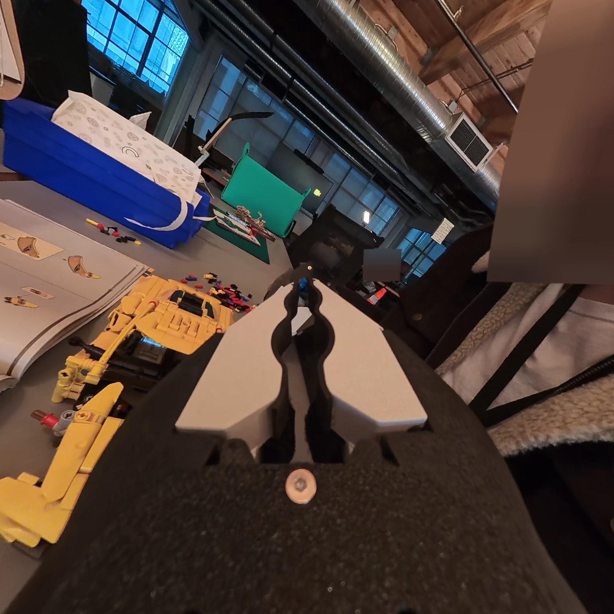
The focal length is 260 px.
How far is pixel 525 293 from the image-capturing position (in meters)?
0.289

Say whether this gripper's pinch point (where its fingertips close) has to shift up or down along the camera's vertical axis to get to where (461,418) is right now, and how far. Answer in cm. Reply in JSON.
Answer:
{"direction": "down", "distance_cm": 4.3}

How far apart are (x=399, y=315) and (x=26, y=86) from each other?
1.445m

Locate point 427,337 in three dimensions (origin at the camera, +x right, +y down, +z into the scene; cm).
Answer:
(17.4, 4.4, 37.4)

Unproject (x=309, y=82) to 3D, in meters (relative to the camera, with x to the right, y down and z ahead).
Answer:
(0.050, -4.141, 4.742)

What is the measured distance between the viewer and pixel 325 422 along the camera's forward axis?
315 millimetres

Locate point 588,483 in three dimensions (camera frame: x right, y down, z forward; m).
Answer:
(0.203, 0.127, 0.186)

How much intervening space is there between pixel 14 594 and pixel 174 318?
6.67 inches

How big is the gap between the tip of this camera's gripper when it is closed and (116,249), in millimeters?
393

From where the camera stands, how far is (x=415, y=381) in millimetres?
76

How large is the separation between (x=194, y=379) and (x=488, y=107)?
5.192m

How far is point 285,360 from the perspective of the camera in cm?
42.2

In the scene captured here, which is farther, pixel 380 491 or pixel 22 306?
pixel 22 306

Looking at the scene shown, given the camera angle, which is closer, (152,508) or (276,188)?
(152,508)

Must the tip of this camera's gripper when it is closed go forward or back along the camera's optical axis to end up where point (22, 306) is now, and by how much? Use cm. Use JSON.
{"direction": "forward", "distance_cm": 4.9}

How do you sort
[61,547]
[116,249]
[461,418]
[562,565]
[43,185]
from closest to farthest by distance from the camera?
[61,547] → [461,418] → [562,565] → [116,249] → [43,185]

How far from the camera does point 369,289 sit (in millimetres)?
2667

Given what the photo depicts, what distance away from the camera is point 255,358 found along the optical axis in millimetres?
83

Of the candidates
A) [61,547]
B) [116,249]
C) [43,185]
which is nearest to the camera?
[61,547]

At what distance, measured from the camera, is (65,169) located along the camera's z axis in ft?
1.383

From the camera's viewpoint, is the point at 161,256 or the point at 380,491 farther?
the point at 161,256

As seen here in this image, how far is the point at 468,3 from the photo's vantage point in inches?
102.25

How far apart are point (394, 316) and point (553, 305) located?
21.0cm

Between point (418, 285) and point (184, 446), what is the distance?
447mm

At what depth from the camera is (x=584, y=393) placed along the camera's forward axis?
202 millimetres

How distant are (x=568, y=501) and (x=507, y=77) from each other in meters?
4.577

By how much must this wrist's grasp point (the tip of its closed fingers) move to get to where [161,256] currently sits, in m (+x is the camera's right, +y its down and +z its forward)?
(-0.264, -0.078, 0.315)
